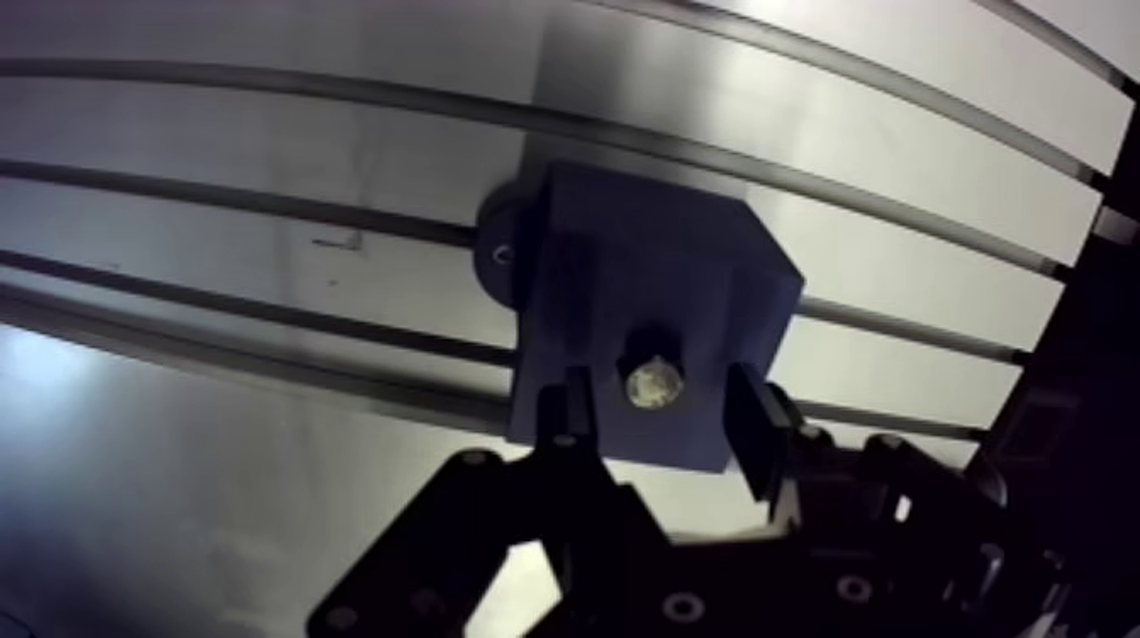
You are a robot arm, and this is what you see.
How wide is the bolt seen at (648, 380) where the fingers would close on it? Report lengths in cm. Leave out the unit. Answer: 1.6
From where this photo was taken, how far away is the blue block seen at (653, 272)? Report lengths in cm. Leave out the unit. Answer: 17.3
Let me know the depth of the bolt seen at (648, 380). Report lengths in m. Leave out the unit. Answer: 0.179
